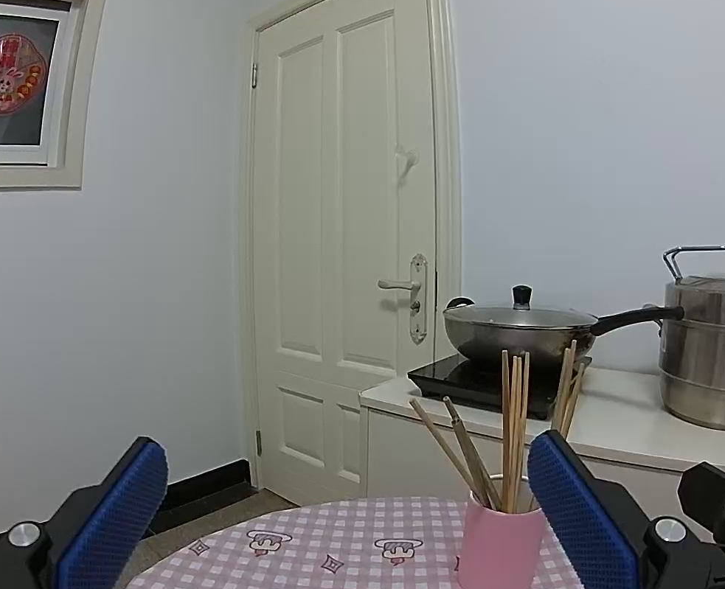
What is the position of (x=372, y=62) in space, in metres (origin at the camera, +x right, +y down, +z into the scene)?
(0.038, -0.761, 1.361)

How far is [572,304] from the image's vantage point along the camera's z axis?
104.3 cm

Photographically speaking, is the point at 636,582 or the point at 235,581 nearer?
the point at 636,582

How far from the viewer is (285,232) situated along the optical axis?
166.5 centimetres

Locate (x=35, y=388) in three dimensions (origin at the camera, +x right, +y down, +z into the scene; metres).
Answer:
(-1.091, 0.306, 1.219)

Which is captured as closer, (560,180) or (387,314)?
(560,180)

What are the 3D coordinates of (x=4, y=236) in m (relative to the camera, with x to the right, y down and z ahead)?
(-1.145, -0.199, 1.125)

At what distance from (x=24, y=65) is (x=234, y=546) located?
5.560ft

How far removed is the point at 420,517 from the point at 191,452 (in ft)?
4.814

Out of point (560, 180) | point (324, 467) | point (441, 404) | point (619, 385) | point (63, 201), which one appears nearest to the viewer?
point (441, 404)

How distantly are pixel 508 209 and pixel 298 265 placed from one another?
31.37 inches

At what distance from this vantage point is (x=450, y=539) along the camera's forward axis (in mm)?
473

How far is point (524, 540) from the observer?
0.352 metres

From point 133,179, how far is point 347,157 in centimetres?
78.3

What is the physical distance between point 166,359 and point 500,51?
154.9cm

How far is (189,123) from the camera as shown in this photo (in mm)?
1630

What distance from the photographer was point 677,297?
2.129ft

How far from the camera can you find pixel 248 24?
5.640ft

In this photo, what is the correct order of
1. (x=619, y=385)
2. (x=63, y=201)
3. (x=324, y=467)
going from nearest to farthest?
(x=619, y=385) < (x=63, y=201) < (x=324, y=467)

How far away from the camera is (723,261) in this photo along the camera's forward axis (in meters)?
0.793

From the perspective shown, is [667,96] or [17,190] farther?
[17,190]

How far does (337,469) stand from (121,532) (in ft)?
5.313

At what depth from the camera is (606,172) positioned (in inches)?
37.80
